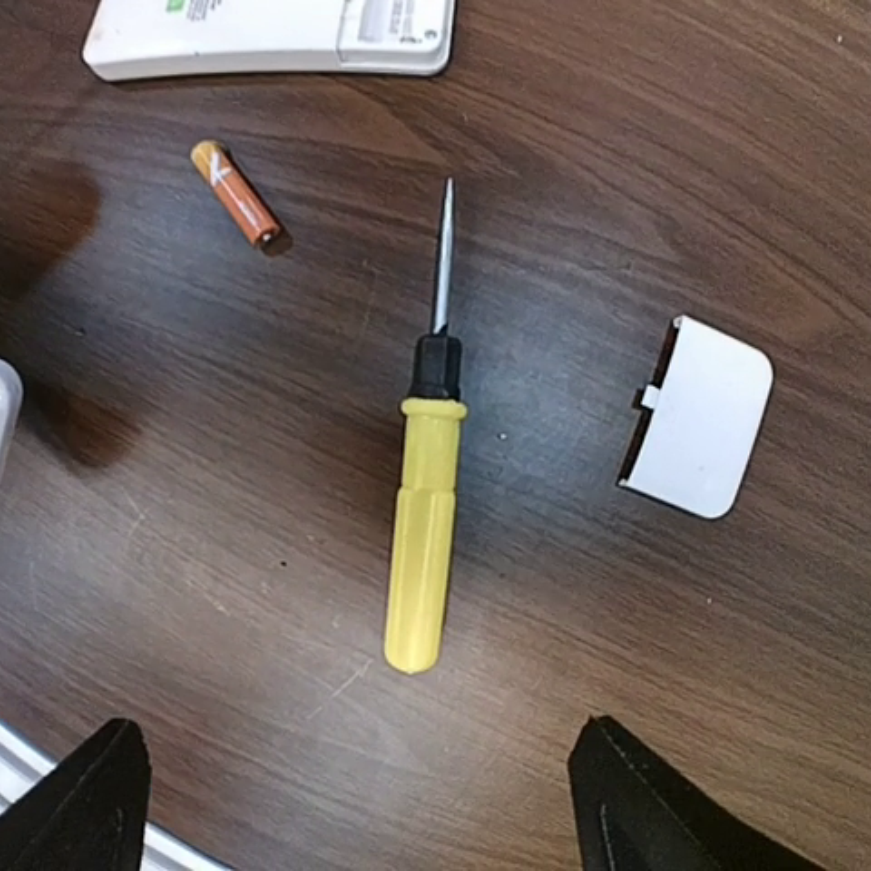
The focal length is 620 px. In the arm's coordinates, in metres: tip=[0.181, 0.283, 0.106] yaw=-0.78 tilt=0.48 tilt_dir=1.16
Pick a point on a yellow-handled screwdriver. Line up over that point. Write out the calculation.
Yellow-handled screwdriver: at (423, 525)
Going straight down, the gripper lands at: (410, 631)
Offset right in the picture: about 0.004 m
Offset up in the picture: about 0.030 m
Picture right, in the arm's axes = (cos(yaw), sin(yaw)) = (cos(-0.78), sin(-0.78)) = (0.711, -0.703)
Picture up, in the arm's axes = (-sin(yaw), cos(yaw)) = (0.703, 0.711)
Move = offset right * picture right + offset up * picture up = 0.004 * (0.711, -0.703) + 0.030 * (0.703, 0.711) = (0.024, 0.019) m
Goal = tip + move = (0.181, 0.283) + (0.024, 0.019) = (0.205, 0.302) m
Length of the move = sqrt(0.024^2 + 0.019^2) = 0.031 m
Already lined up (within 0.02 m)? 0.031 >= 0.02, so no
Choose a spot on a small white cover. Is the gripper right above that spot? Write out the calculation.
Small white cover: at (706, 409)
Going straight down, the gripper lands at: (410, 631)
Offset right in the picture: about 0.089 m
Offset up in the picture: about 0.062 m
Picture right, in the arm's axes = (cos(yaw), sin(yaw)) = (cos(-0.78), sin(-0.78)) = (0.711, -0.703)
Picture up, in the arm's axes = (-sin(yaw), cos(yaw)) = (0.703, 0.711)
Move = offset right * picture right + offset up * picture up = 0.089 * (0.711, -0.703) + 0.062 * (0.703, 0.711) = (0.107, -0.018) m
Goal = tip + move = (0.181, 0.283) + (0.107, -0.018) = (0.288, 0.265) m
Length of the move = sqrt(0.107^2 + (-0.018)^2) = 0.109 m
Lined up (within 0.02 m)? 0.109 >= 0.02, so no
